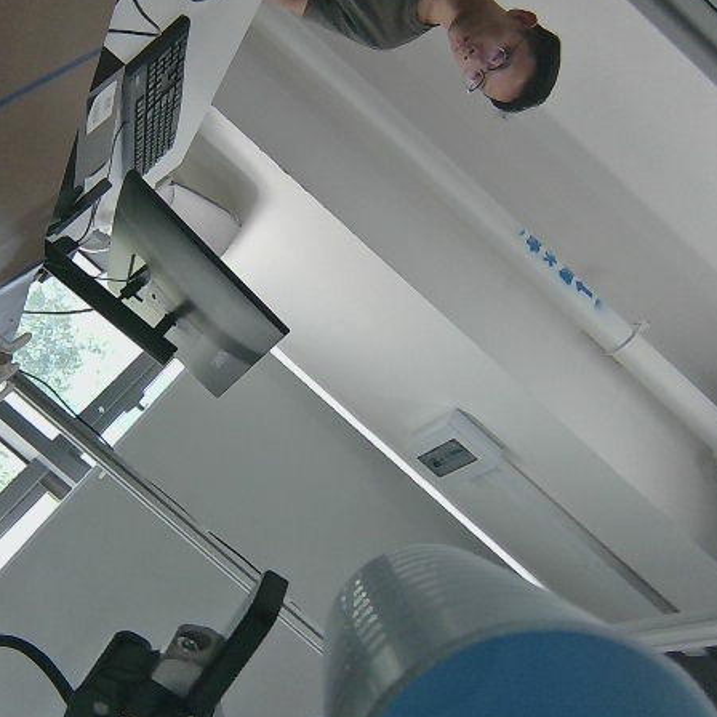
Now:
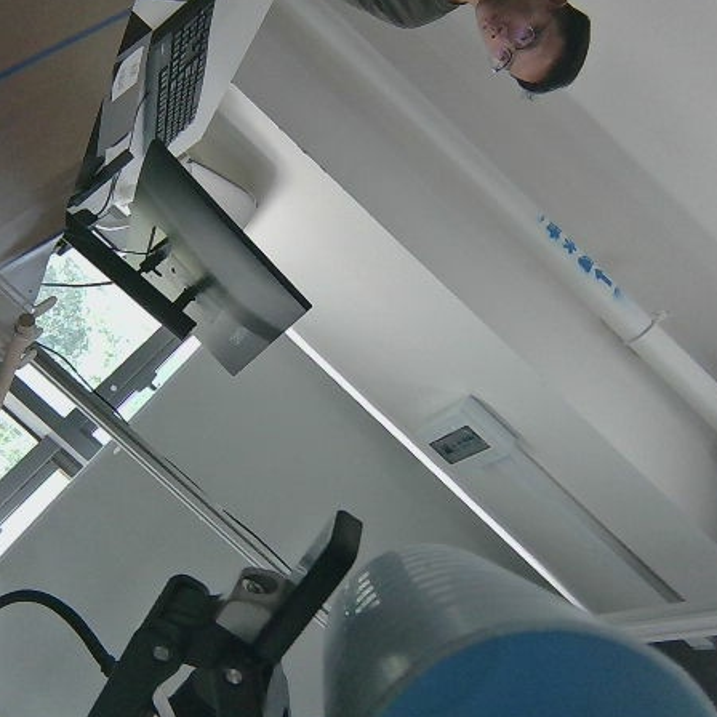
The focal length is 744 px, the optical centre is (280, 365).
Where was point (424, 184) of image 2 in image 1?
[405, 201]
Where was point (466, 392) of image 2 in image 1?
[452, 405]
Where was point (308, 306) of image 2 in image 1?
[286, 331]
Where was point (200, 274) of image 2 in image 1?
[180, 300]
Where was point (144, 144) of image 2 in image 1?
[122, 173]
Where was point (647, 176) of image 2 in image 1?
[624, 189]
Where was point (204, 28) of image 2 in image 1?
[178, 58]
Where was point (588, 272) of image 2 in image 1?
[568, 284]
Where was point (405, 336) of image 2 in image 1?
[390, 352]
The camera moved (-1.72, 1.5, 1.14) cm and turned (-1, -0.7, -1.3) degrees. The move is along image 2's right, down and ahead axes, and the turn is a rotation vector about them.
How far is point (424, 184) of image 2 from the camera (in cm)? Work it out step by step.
Same point in image 1: (405, 201)
Lens distortion: small
With the camera's turn undone = (405, 201) rotated by (1, 0.7, 1.3) degrees = (419, 190)
Disparity in y = 190 - 184 = 6 px, too small to triangulate
Depth ≈ 247.9 cm
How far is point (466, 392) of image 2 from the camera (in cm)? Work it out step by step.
Same point in image 1: (452, 405)
Lens distortion: small
With the camera's turn undone = (452, 405) rotated by (1, 0.7, 1.3) degrees = (461, 396)
Disparity in x = 461 - 466 = -5 px, too small to triangulate
Depth ≈ 266.9 cm
